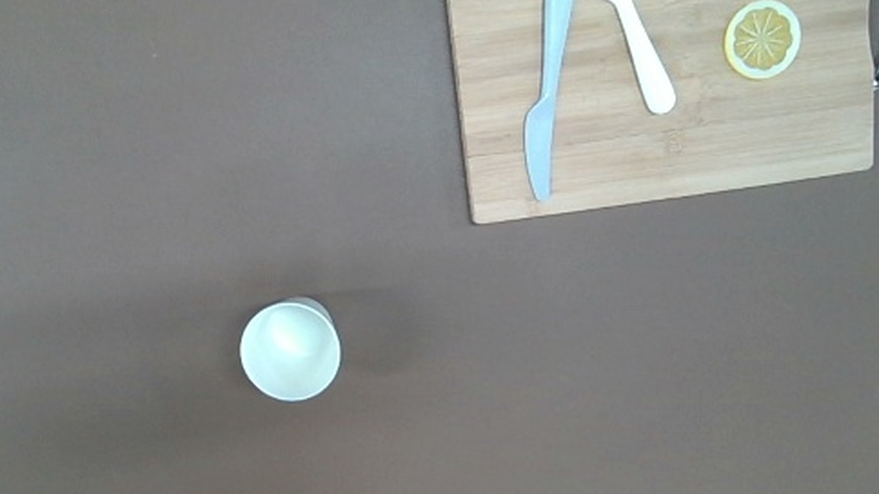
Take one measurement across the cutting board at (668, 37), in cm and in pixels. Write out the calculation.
Real span ≈ 32.7 cm
Edge pixels: (454, 67), (867, 11)
Span in pixels = √((867 - 454)² + (67 - 11)²) = 417 px
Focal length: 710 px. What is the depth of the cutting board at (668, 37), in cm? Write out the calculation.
Distance from the camera = focal length × real span / span in pixels = 710 × 32.7 / 417 = 55.7 cm
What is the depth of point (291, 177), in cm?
58.3
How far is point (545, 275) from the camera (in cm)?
60.0
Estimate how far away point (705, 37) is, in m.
0.549
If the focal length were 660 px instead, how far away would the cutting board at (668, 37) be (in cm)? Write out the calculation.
Distance from the camera = focal length × real span / span in pixels = 660 × 32.7 / 417 = 51.8 cm
